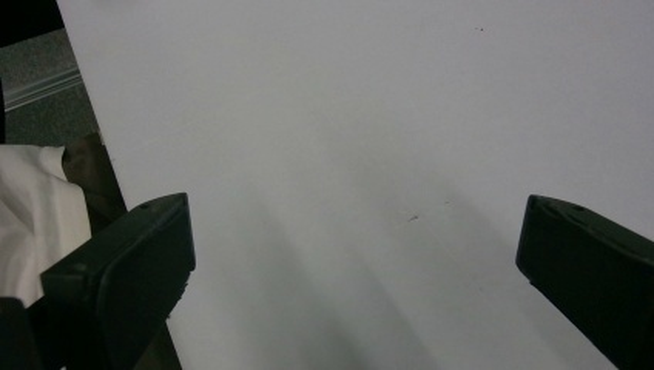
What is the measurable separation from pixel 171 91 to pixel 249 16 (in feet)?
0.29

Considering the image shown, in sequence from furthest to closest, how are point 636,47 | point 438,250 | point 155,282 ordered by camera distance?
point 636,47 > point 438,250 > point 155,282

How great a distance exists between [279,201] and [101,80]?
0.524 feet

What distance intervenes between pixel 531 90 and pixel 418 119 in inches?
2.91

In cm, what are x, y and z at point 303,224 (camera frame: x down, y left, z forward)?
(2.0, 1.1, 16.5)

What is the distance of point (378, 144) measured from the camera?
0.614 feet

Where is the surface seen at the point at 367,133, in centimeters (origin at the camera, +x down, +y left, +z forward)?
(-2.9, -2.4, 19.1)

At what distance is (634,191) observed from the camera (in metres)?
0.17

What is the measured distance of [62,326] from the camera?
0.05 metres

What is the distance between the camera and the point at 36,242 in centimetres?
24.1

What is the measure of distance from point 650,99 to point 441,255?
163 millimetres

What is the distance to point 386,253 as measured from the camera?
0.16 meters

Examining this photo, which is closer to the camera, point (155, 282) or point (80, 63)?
point (155, 282)

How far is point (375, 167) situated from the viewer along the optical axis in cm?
18.0

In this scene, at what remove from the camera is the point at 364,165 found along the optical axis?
0.18 metres

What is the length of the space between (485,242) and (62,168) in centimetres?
36.0

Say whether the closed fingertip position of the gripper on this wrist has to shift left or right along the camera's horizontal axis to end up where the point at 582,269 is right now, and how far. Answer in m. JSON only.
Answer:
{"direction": "right", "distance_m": 0.049}

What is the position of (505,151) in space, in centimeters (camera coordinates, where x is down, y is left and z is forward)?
(-1.8, -9.7, 18.1)

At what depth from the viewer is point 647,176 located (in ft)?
0.56

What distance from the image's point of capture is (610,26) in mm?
227

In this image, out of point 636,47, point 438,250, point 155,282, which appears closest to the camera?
point 155,282

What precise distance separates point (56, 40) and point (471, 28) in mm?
1537

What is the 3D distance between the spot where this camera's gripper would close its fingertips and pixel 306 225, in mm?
57

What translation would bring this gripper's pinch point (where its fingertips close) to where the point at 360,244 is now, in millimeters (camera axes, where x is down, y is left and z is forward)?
(22, -7, 47)

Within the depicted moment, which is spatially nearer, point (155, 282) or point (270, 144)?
point (155, 282)

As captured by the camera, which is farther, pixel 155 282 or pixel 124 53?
pixel 124 53

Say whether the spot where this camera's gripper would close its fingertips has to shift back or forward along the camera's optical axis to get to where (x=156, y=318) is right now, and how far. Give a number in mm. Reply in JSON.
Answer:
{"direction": "back", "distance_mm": 43}
